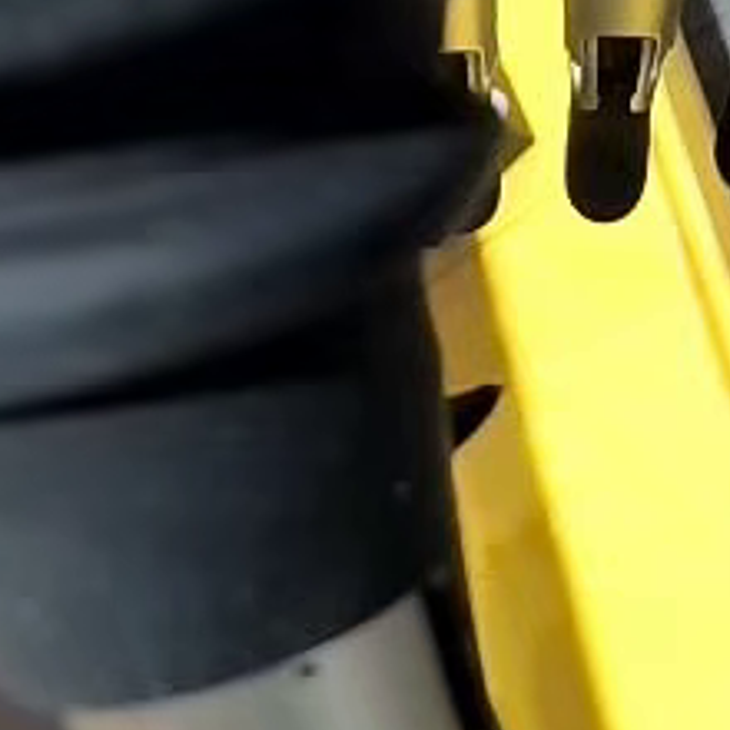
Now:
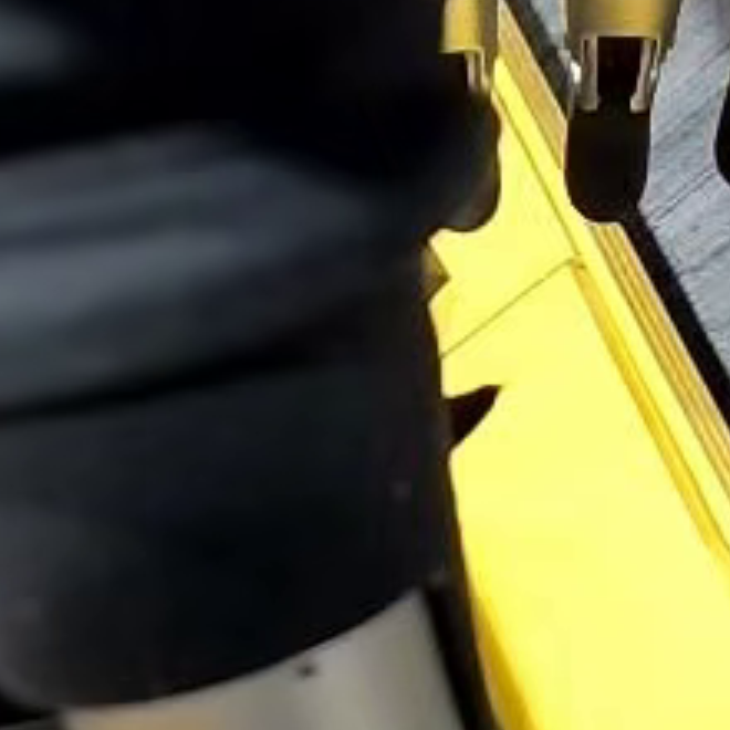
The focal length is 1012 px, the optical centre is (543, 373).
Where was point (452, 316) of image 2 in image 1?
[537, 175]
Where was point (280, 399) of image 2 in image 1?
on the gripper
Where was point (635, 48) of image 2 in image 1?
on the gripper
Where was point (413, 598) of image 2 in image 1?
on the gripper
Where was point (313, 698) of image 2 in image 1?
on the gripper
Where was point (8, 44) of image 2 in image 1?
on the gripper
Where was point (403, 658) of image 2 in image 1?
on the gripper
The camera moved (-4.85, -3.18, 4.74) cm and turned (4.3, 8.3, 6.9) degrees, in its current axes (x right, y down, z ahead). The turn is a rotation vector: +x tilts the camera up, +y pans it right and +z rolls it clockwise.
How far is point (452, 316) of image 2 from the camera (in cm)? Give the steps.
Match in image 1: (537, 175)
Lens distortion: small
Without the rotation = (537, 175) rotated by (-4.3, -8.3, -6.9) degrees = (371, 262)
Shift in x = 371 − 452 = -81 px
Pixels from centre = 371 − 543 = -172 px
Depth = (focal length × move right − pixels from centre × move ahead) / shift = (1012 × (-4.85) − (-172) × 4.74) / (-81) = (-4908.2 − (-815.28)) / (-81) = -4092.92 / (-81) = 50.5 cm
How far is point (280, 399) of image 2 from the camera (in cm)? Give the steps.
Match in image 1: it moves with the camera, so can't triangulate
Depth by eye ≈ 6.6 cm
